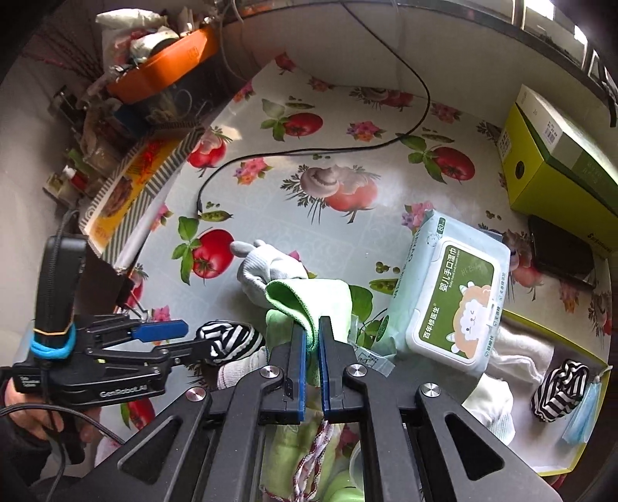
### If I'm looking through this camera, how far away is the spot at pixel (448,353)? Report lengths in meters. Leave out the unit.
0.134

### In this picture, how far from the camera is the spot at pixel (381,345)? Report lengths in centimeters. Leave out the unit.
16.9

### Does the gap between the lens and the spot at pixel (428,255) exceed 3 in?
yes

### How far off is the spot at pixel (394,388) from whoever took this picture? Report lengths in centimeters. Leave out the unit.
7.2

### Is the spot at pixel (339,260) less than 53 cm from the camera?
yes

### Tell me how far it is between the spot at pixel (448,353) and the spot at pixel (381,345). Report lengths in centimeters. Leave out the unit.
5.3

